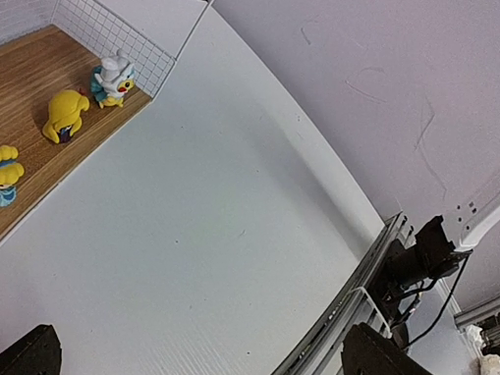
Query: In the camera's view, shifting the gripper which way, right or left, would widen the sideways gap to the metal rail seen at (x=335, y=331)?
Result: left
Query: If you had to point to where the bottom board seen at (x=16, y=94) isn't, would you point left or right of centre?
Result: right
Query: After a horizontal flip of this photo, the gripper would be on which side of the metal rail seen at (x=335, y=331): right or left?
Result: right
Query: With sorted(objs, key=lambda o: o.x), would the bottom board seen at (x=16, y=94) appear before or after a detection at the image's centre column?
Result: before
